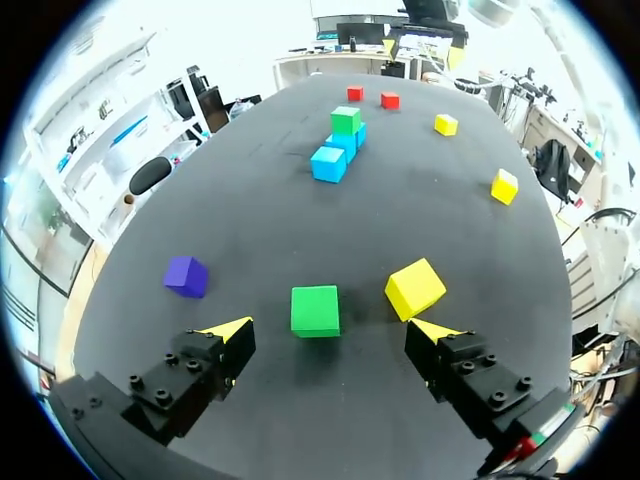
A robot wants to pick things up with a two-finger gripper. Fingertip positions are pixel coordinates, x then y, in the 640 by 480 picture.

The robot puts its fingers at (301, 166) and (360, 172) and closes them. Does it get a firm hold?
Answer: Yes

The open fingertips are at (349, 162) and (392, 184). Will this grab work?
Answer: No

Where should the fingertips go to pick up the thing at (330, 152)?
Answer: [[309, 166], [350, 174]]

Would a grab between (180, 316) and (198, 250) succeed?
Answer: Yes

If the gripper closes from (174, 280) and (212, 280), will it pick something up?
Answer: Yes

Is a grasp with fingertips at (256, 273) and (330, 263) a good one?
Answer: No

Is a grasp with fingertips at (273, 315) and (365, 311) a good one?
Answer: Yes

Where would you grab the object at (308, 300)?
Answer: [[285, 317], [354, 314]]

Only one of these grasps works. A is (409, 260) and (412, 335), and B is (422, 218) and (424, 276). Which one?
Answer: A

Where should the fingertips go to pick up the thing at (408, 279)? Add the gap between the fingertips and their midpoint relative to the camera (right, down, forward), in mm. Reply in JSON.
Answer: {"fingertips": [[385, 259], [436, 334]], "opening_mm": 73, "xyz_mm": [62, 39, 149]}

